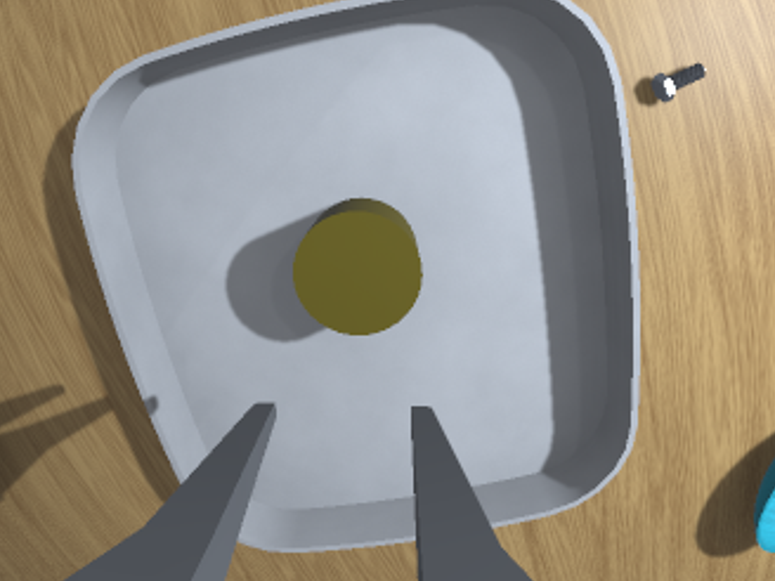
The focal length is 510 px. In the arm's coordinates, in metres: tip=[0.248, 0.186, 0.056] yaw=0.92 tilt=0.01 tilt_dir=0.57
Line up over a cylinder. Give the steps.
Cylinder: at (357, 268)
Going straight down, the gripper lands at: (360, 293)
Error right in the image ~ -0.001 m
Error up in the image ~ 0.011 m
Image right, in the arm's axes = (cos(yaw), sin(yaw)) = (cos(0.92), sin(0.92)) = (0.606, 0.796)
Image up, in the arm's axes = (-sin(yaw), cos(yaw)) = (-0.796, 0.606)
Move = error right * image right + error up * image up = -0.001 * (0.606, 0.796) + 0.011 * (-0.796, 0.606) = (-0.009, 0.006) m
New position = tip + move = (0.248, 0.186) + (-0.009, 0.006) = (0.239, 0.192) m
Distance to move = sqrt((-0.009)**2 + 0.006**2) = 0.011 m
Lined up before moving (within 0.02 m)? 0.011 < 0.02, so yes
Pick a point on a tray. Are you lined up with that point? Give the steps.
Tray: at (485, 213)
Going straight down, the gripper lands at: (360, 293)
Error right in the image ~ 0.055 m
Error up in the image ~ 0.027 m
Image right, in the arm's axes = (cos(yaw), sin(yaw)) = (cos(0.92), sin(0.92)) = (0.606, 0.796)
Image up, in the arm's axes = (-sin(yaw), cos(yaw)) = (-0.796, 0.606)
Move = error right * image right + error up * image up = 0.055 * (0.606, 0.796) + 0.027 * (-0.796, 0.606) = (0.012, 0.060) m
New position = tip + move = (0.248, 0.186) + (0.012, 0.060) = (0.260, 0.246) m
Distance to move = sqrt(0.012**2 + 0.060**2) = 0.061 m
Lined up (within 0.02 m)? 0.061 >= 0.02, so no
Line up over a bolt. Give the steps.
Bolt: at (676, 81)
Going straight down, the gripper lands at: (360, 293)
Error right in the image ~ 0.148 m
Error up in the image ~ 0.095 m
Image right, in the arm's axes = (cos(yaw), sin(yaw)) = (cos(0.92), sin(0.92)) = (0.606, 0.796)
Image up, in the arm's axes = (-sin(yaw), cos(yaw)) = (-0.796, 0.606)
Move = error right * image right + error up * image up = 0.148 * (0.606, 0.796) + 0.095 * (-0.796, 0.606) = (0.014, 0.175) m
New position = tip + move = (0.248, 0.186) + (0.014, 0.175) = (0.262, 0.361) m
Distance to move = sqrt(0.014**2 + 0.175**2) = 0.176 m
Lined up before moving (within 0.02 m)? 0.176 >= 0.02, so no
